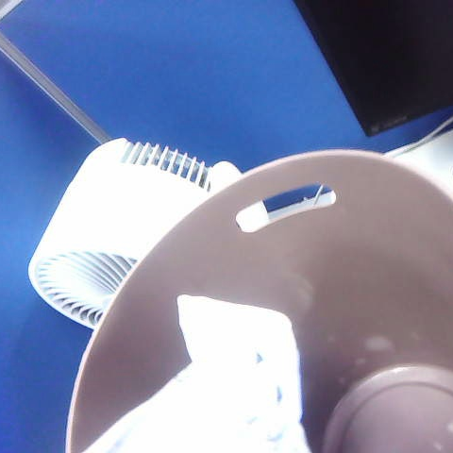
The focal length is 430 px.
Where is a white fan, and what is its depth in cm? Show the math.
Location: (131, 191)
Edges: (39, 294), (177, 151)
Size in the image = sqrt((177 - 39)^2 + (294 - 151)^2) = 199 px
Real size ≈ 19.4 cm
Distance = focal length * real size / size in the image = 430 * 19.4 / 199 = 41.9 cm
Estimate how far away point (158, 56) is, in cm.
50.6
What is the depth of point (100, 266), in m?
0.390
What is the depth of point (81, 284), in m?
0.412
